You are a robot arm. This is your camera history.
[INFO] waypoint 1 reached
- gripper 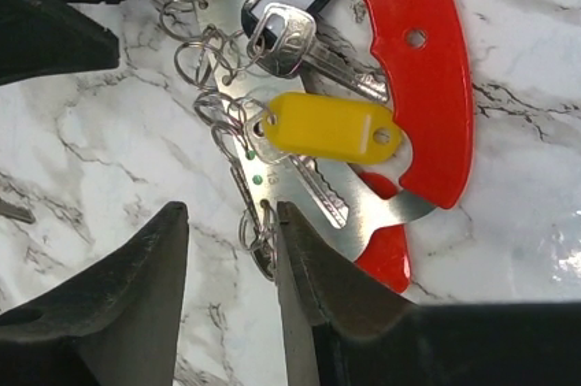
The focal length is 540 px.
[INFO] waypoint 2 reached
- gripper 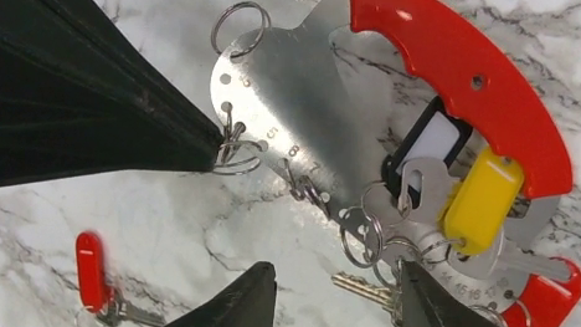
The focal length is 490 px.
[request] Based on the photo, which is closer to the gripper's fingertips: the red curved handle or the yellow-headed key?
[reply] The yellow-headed key
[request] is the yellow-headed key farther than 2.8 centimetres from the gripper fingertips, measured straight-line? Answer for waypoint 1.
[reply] Yes
